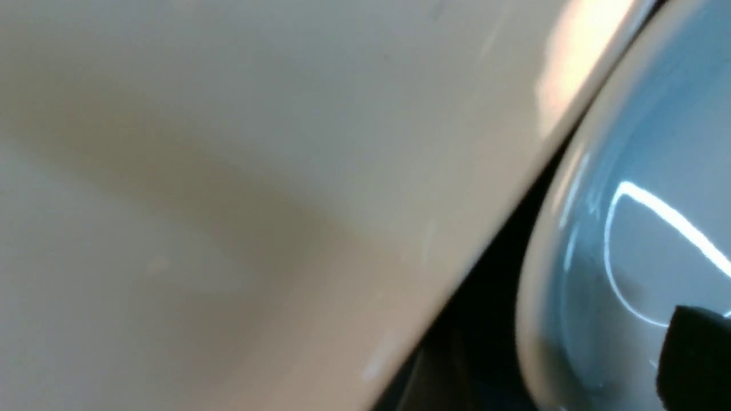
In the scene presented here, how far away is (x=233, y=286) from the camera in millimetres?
104

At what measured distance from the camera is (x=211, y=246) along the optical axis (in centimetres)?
10.0

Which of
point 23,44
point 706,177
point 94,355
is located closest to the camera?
point 23,44

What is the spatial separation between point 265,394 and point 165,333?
26mm

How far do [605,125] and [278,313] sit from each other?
3.02 inches

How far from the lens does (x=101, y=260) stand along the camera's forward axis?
3.77 inches

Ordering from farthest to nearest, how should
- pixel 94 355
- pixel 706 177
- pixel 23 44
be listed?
pixel 706 177 → pixel 94 355 → pixel 23 44

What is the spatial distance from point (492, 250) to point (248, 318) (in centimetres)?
5.2

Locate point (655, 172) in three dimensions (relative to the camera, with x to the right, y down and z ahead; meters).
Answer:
(0.066, -0.010, 0.124)

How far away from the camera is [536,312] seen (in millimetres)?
108

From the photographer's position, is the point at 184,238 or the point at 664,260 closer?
the point at 184,238

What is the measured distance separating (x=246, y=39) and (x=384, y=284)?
0.177 feet

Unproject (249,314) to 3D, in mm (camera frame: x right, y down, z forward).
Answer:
(-26, 21, 107)

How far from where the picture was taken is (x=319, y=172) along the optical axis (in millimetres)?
99

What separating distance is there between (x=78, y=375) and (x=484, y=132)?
0.09m

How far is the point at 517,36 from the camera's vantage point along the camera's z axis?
9.7 centimetres

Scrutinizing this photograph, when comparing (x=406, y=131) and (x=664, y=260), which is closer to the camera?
(x=406, y=131)

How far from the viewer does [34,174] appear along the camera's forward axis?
0.09m

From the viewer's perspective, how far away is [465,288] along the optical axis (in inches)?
4.26

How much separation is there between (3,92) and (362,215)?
0.209 feet

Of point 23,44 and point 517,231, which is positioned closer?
point 23,44

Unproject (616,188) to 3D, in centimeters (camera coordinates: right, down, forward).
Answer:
(5.6, -0.6, 12.2)

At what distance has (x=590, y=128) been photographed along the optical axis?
105 millimetres
